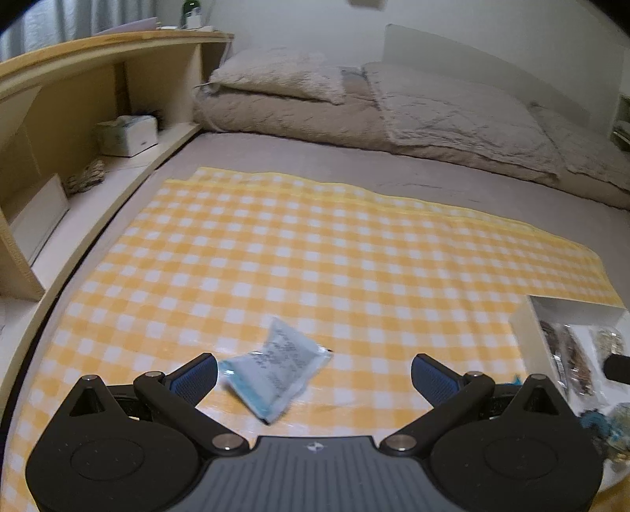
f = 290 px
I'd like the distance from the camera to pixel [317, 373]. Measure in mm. Approx. 268 mm.
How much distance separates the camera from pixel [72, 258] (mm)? Approx. 294 mm.
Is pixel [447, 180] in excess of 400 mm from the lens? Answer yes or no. Yes.
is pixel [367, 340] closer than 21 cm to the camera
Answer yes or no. No.
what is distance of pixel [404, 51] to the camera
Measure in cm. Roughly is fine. Approx. 78 cm.
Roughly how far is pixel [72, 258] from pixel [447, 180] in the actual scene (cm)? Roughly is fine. Approx. 76 cm.
